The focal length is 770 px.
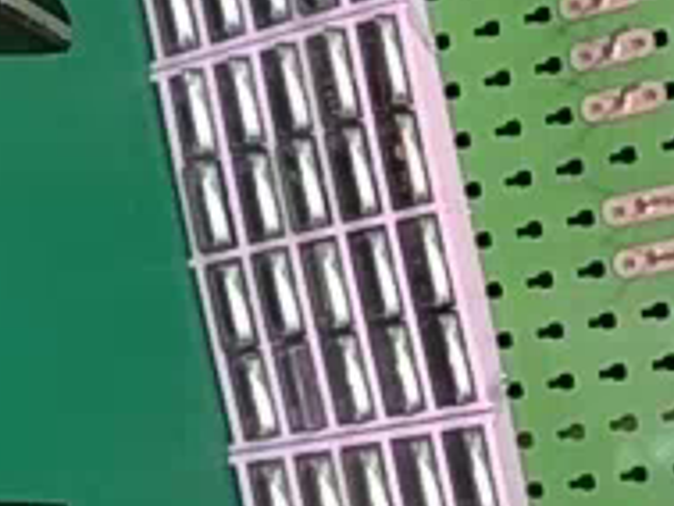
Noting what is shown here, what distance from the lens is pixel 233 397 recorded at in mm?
657

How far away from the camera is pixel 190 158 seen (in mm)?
661

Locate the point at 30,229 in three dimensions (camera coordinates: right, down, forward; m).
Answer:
(-0.185, -0.014, 0.490)

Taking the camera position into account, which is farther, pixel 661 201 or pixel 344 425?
pixel 661 201

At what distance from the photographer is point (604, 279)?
70.9 centimetres

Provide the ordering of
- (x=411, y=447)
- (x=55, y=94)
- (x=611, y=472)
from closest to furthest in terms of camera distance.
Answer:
(x=55, y=94) → (x=411, y=447) → (x=611, y=472)

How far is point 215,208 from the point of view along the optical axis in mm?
657

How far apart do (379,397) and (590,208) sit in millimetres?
276

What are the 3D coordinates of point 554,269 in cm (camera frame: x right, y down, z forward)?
(21.0, 1.5, 72.4)

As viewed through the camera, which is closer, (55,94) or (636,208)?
(55,94)

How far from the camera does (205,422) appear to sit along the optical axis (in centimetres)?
63.2

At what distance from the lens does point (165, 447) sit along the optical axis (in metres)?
0.572

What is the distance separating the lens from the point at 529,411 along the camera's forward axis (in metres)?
0.731

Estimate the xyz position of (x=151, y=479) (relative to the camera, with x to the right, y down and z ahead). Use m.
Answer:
(-0.128, 0.159, 0.549)

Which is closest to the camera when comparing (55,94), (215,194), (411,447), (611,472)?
(55,94)

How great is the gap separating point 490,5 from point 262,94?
256mm

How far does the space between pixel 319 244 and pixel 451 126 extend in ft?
0.686

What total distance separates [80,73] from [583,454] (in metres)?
0.547

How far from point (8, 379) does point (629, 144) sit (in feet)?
1.808

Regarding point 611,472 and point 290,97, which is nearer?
point 290,97

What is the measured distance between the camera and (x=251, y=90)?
2.126ft

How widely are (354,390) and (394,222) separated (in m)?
0.140

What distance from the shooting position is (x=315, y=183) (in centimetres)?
63.4
